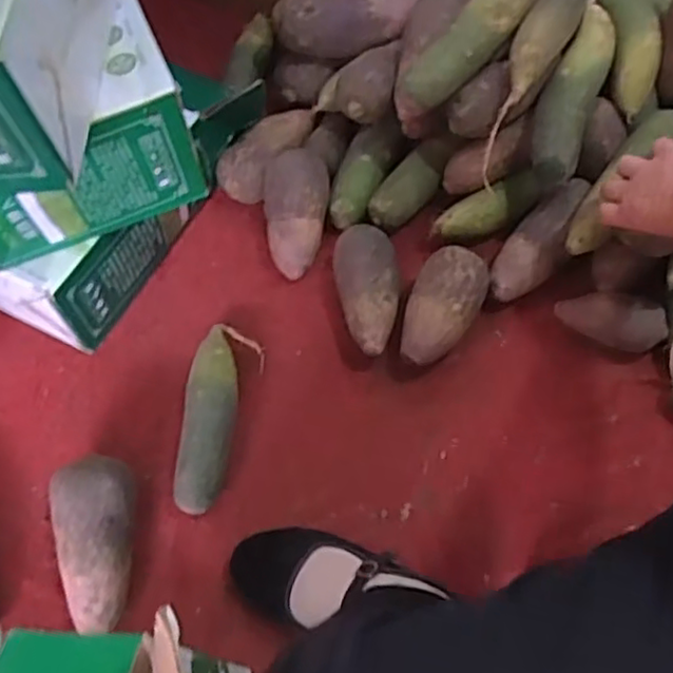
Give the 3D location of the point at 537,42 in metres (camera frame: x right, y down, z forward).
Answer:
(0.208, -0.304, 0.731)

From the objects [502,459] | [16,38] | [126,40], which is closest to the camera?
[16,38]

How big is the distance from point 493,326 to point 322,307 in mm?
195

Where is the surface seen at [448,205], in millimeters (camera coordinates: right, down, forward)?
(135, -158, 850)

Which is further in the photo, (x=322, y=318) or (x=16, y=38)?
(x=322, y=318)

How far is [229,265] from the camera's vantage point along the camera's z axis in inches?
34.46

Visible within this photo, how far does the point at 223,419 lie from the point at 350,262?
22.1 centimetres

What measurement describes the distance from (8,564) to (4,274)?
11.46 inches

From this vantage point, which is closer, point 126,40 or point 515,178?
point 126,40

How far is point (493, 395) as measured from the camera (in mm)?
772

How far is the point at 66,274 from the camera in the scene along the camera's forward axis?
0.716 metres

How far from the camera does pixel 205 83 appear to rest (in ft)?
2.809

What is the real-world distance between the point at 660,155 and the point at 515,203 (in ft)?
0.718

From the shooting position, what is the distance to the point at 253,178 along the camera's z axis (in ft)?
2.844

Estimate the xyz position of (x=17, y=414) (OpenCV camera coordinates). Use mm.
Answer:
(-352, 85, 778)

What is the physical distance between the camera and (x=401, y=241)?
857mm

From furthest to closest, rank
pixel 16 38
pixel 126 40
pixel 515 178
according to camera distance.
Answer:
1. pixel 515 178
2. pixel 126 40
3. pixel 16 38

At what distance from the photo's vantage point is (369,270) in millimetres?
776

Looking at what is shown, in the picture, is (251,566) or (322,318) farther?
(322,318)

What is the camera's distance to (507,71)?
76.3cm

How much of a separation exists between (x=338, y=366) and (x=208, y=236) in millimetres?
250

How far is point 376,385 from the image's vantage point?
778 mm

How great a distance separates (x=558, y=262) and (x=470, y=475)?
0.262 metres
